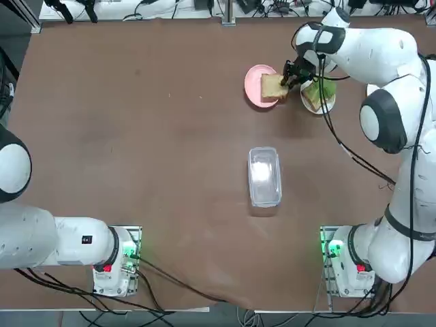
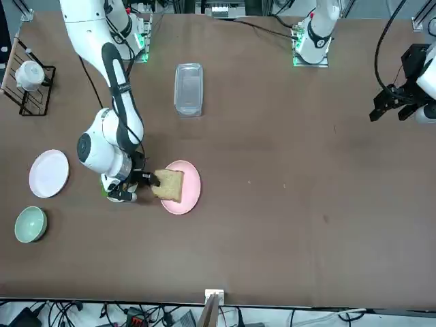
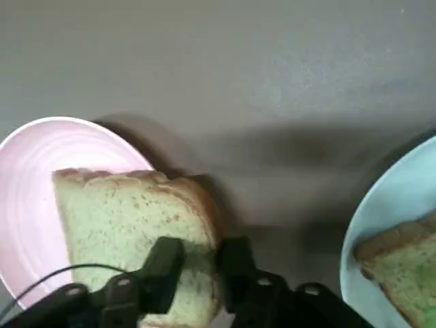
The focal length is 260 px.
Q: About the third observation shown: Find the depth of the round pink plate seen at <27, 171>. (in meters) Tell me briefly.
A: Close to 0.24 m.
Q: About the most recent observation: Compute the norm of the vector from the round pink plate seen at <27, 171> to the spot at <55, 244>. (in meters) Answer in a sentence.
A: I'd say 0.08 m.
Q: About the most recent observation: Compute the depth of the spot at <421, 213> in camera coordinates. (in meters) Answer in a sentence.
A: It's 0.15 m away.
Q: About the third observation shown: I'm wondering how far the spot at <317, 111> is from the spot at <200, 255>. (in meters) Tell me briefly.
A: 0.11 m
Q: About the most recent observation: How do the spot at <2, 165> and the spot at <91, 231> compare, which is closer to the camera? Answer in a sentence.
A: That would be the spot at <91, 231>.
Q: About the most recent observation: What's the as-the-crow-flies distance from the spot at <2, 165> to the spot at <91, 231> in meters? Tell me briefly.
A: About 0.13 m.
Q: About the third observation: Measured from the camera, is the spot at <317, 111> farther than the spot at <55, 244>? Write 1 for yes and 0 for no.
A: 0
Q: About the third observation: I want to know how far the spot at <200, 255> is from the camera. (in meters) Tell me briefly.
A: About 0.15 m from the camera.
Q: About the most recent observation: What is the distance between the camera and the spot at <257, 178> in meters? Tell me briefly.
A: About 0.18 m.
